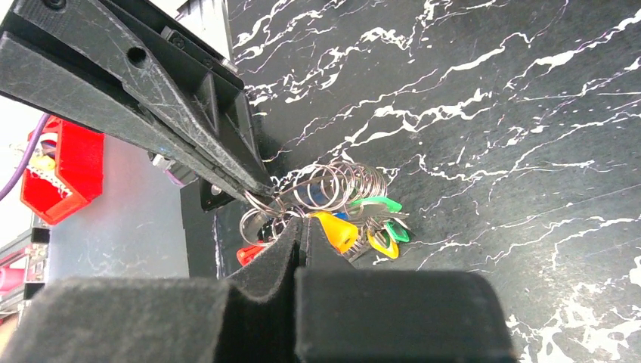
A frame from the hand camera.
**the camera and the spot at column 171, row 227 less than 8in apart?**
No.

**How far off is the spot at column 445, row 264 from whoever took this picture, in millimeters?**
It's 294mm away.

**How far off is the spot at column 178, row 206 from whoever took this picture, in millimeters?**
483mm, roughly.

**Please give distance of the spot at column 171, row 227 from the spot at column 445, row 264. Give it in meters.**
It's about 0.381m.

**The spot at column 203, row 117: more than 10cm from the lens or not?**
Yes.

